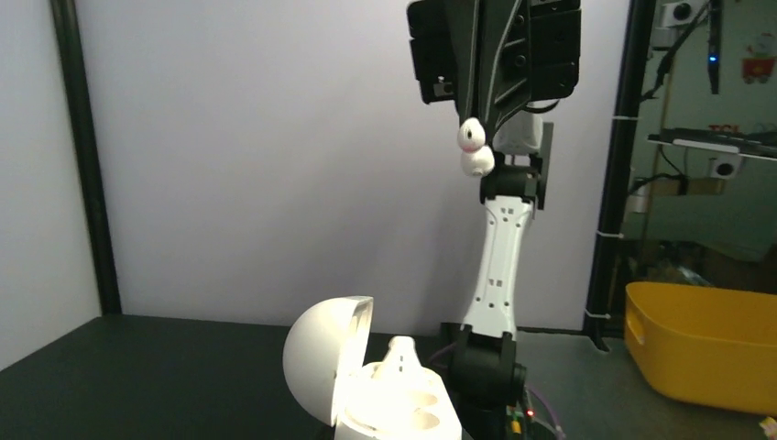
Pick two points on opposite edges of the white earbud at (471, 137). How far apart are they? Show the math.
True size: about 1.5 cm
Edges: (471, 118), (471, 152)
Apparent size = 152 - 118 = 34 px
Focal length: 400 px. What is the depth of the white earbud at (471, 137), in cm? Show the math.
Distance from the camera = focal length * true size / apparent size = 400 * 1.5 / 34 = 17.6 cm
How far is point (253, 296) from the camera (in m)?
0.84
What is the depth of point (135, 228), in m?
0.83
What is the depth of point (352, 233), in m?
0.79
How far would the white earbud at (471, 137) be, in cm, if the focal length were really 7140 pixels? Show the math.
Distance from the camera = focal length * true size / apparent size = 7140 * 1.5 / 34 = 315.0 cm
